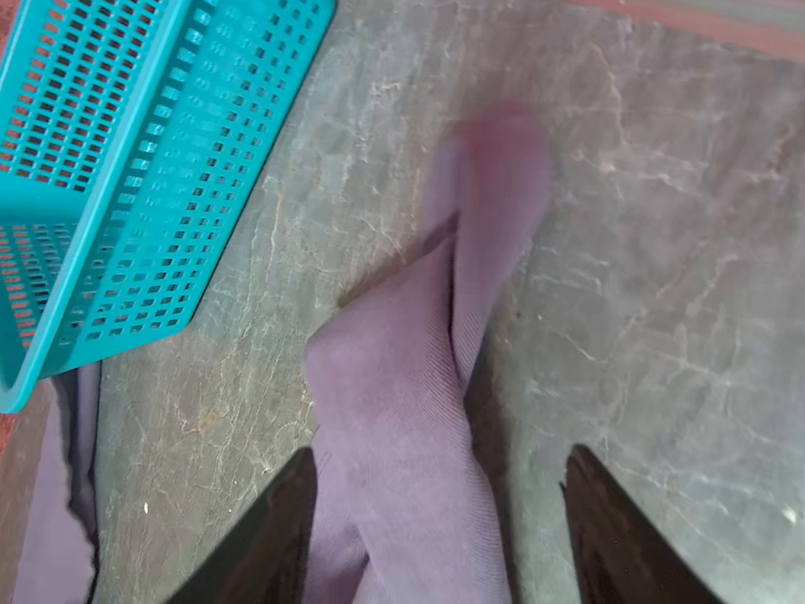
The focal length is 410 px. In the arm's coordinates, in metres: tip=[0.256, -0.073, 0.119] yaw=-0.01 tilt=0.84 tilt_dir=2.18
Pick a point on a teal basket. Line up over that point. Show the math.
Teal basket: pixel (174, 19)
Where the gripper would land: (560, 400)
Offset right in the image ≈ -0.147 m
Offset up in the image ≈ 0.170 m
Image right, in the arm's axes = (cos(yaw), sin(yaw)) = (cos(-0.01), sin(-0.01)) = (1.000, -0.010)
Image up, in the arm's axes = (-sin(yaw), cos(yaw)) = (0.010, 1.000)
Move = offset right × image right + offset up × image up = -0.147 × (1.000, -0.010) + 0.170 × (0.010, 1.000) = (-0.145, 0.171) m
New position = tip + move = (0.256, -0.073) + (-0.145, 0.171) = (0.111, 0.098) m
Distance to move = √((-0.145)² + 0.171²) = 0.224 m
Already lined up (within 0.02 m)? 0.224 ≥ 0.02, so no
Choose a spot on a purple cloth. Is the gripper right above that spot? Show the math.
Purple cloth: pixel (404, 544)
Where the gripper would land: (560, 400)
Offset right in the image ≈ -0.060 m
Offset up in the image ≈ -0.056 m
Image right, in the arm's axes = (cos(yaw), sin(yaw)) = (cos(-0.01), sin(-0.01)) = (1.000, -0.010)
Image up, in the arm's axes = (-sin(yaw), cos(yaw)) = (0.010, 1.000)
Move = offset right × image right + offset up × image up = -0.060 × (1.000, -0.010) + (-0.056) × (0.010, 1.000) = (-0.061, -0.055) m
New position = tip + move = (0.256, -0.073) + (-0.061, -0.055) = (0.195, -0.128) m
Distance to move = √((-0.061)² + (-0.055)²) = 0.082 m
Lined up (within 0.02 m)? 0.082 ≥ 0.02, so no
